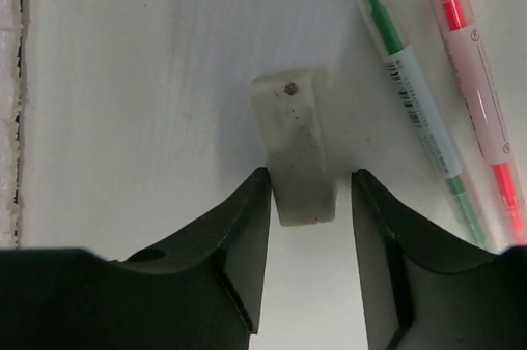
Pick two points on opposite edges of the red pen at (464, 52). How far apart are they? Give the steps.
Actual span ≈ 1.0 cm
Edges: (450, 58), (482, 47)
Span in pixels = sqrt((482 - 450)^2 + (58 - 47)^2) = 34 px
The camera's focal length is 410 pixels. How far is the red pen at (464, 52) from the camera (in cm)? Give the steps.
Depth = focal length * actual span / span in pixels = 410 * 1.0 / 34 = 12.1 cm
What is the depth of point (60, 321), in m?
0.031
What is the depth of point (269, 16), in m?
0.127
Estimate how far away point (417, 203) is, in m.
0.149
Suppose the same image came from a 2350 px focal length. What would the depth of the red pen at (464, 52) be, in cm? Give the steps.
Depth = focal length * actual span / span in pixels = 2350 * 1.0 / 34 = 69.1 cm
